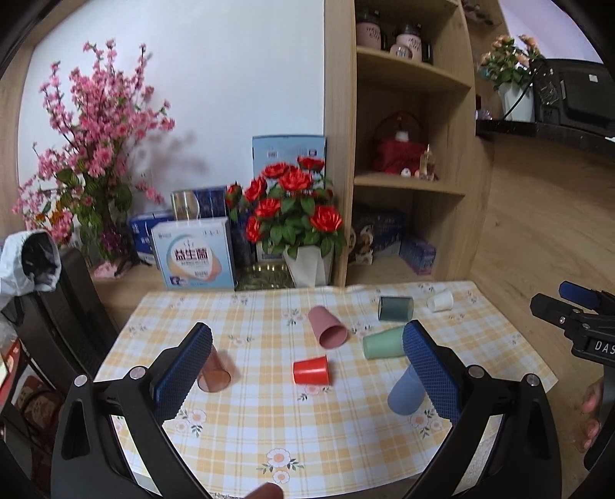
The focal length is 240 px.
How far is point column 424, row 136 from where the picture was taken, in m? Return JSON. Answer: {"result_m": 0.826}
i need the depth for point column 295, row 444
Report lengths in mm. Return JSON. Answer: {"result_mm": 313}
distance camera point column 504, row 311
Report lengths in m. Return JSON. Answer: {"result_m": 0.588}
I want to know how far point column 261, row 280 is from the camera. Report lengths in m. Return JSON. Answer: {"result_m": 0.858}
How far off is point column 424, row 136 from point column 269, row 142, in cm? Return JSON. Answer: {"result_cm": 64.8}
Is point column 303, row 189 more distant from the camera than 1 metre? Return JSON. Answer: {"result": false}
